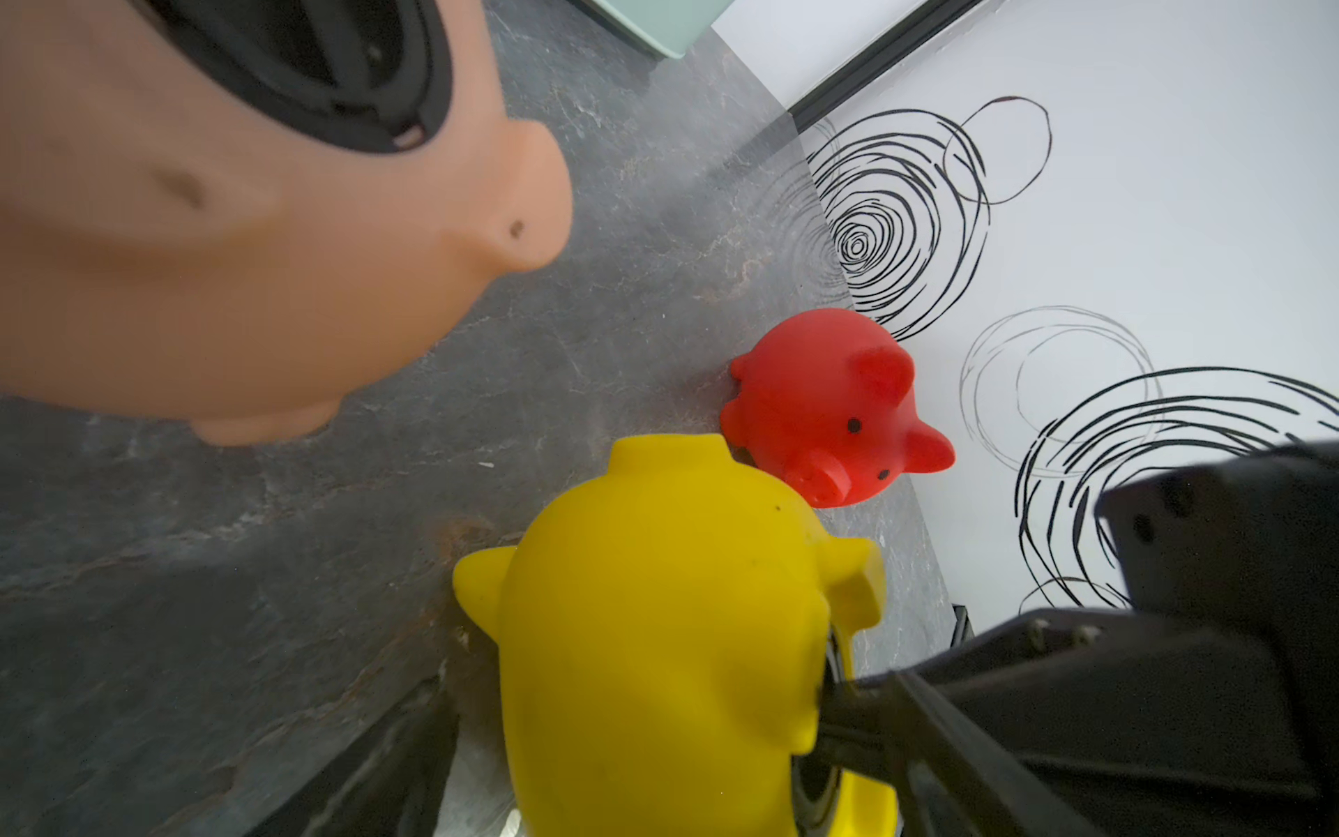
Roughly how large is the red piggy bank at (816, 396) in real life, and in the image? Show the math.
Real size ≈ 10.7 cm
Opposite edges: (782, 322), (865, 499)
Size in pixels = √((865 − 782)² + (499 − 322)²) = 195 px
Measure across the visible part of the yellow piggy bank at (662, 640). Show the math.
Real size ≈ 9.6 cm
Opposite edges: (499, 649), (856, 631)
Size in pixels = √((856 − 499)² + (649 − 631)²) = 357 px
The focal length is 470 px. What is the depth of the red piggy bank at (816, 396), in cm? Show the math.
Distance = focal length × real size ÷ size in pixels = 470 × 10.7 ÷ 195 = 25.8 cm
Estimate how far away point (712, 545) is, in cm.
9.9
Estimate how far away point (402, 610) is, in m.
0.134
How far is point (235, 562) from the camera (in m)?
0.110
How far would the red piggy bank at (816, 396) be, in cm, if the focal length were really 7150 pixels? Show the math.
Distance = focal length × real size ÷ size in pixels = 7150 × 10.7 ÷ 195 = 392.3 cm
